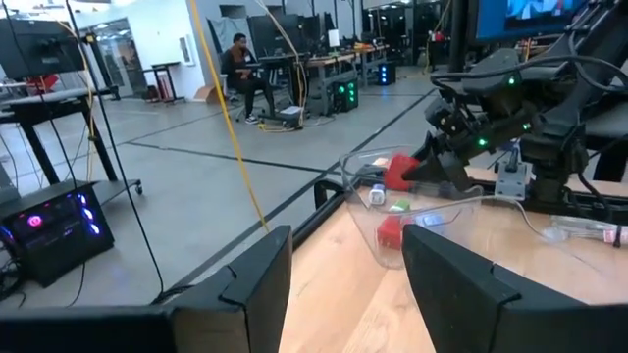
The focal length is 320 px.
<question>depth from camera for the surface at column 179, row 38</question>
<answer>5994 mm</answer>
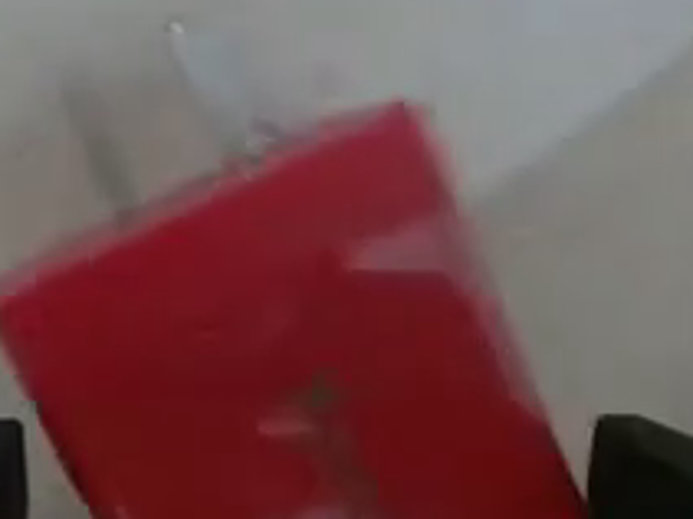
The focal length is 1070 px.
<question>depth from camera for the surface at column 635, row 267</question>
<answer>142 mm</answer>
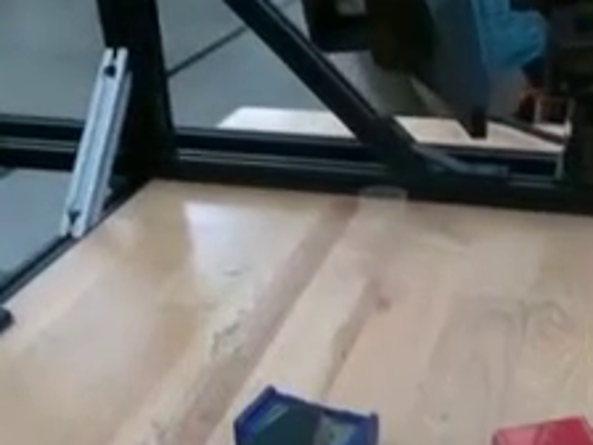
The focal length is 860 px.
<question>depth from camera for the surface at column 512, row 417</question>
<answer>409 mm</answer>
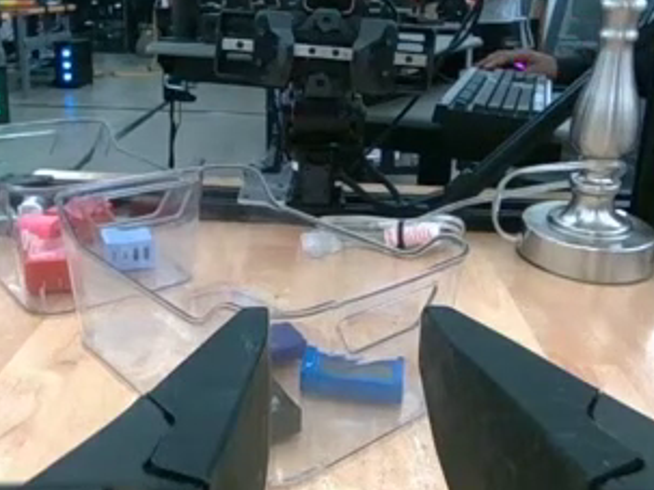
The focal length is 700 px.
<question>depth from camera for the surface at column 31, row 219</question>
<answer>636 mm</answer>
